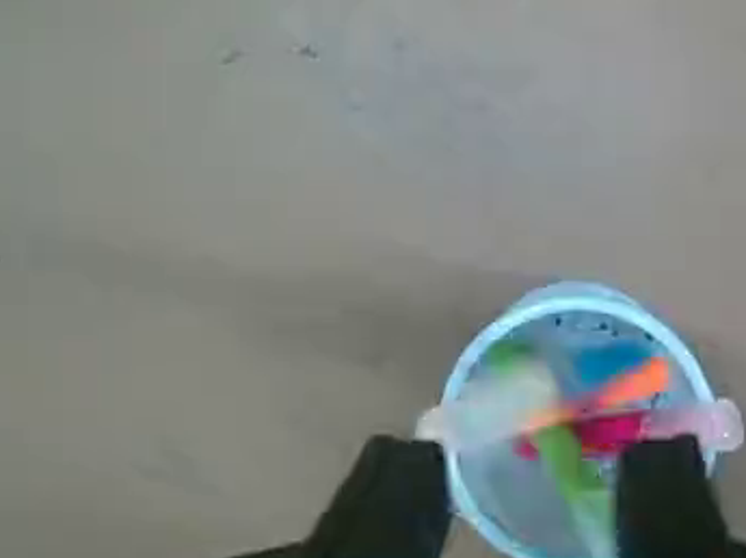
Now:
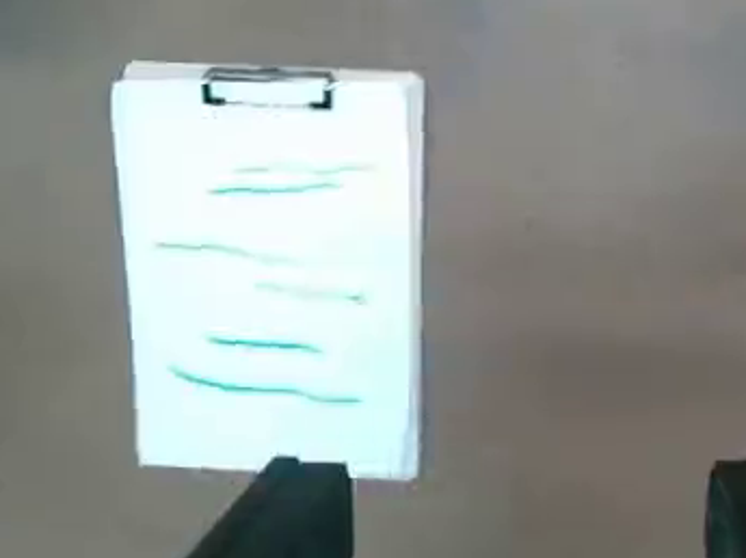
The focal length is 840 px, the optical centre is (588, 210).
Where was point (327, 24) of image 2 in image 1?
out of view
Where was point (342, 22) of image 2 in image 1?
out of view
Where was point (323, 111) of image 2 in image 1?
out of view
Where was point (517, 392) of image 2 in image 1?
out of view
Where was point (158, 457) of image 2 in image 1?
out of view
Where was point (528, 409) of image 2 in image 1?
out of view
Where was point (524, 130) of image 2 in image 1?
[14, 109]
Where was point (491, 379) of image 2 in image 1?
out of view
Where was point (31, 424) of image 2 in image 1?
out of view
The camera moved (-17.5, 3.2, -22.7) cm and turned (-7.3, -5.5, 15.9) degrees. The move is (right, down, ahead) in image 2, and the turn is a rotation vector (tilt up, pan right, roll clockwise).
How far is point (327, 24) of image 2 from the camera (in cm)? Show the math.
In image 1: out of view, so can't triangulate
Depth ≈ 59.6 cm
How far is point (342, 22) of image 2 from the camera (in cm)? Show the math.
In image 1: out of view, so can't triangulate
Depth ≈ 59.5 cm
